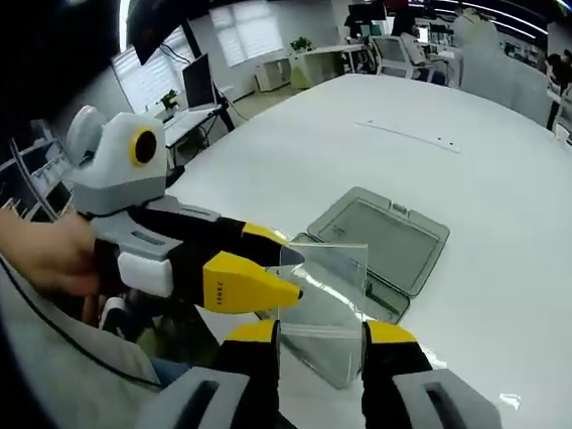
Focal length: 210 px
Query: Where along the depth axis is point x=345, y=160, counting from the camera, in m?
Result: About 0.430 meters.
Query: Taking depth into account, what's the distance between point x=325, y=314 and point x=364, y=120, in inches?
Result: About 22.7 inches.
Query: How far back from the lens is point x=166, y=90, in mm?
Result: About 3140 millimeters.
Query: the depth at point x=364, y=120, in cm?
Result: About 53.8 centimeters.
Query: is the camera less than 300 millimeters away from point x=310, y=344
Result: Yes.
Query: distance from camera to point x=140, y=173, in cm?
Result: About 11.9 centimeters.
